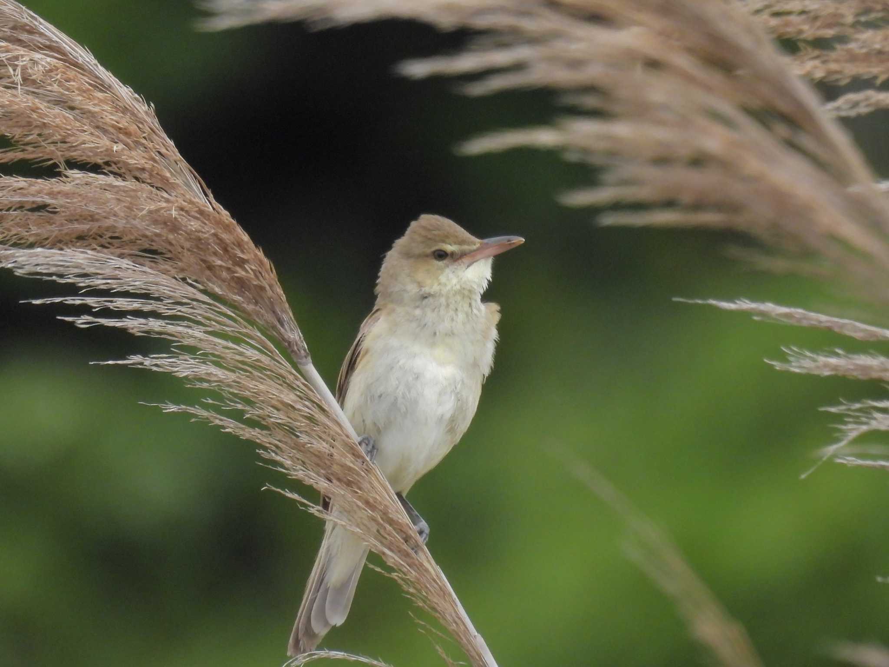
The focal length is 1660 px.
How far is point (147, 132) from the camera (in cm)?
43.3
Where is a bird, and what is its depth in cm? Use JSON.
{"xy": [408, 388], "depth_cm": 59.1}
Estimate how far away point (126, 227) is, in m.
0.432
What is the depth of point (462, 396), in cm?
59.8
